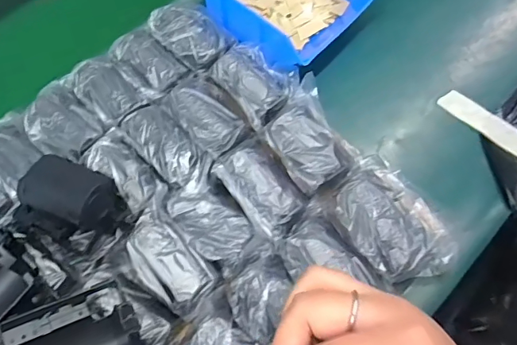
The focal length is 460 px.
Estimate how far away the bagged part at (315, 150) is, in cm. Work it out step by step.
Edges: (283, 112), (331, 180)
True size: about 6.5 cm
Size in pixels = sqrt((331 - 283)^2 + (180 - 112)^2) = 83 px
Depth = focal length * true size / size in pixels = 460 * 6.5 / 83 = 36.0 cm
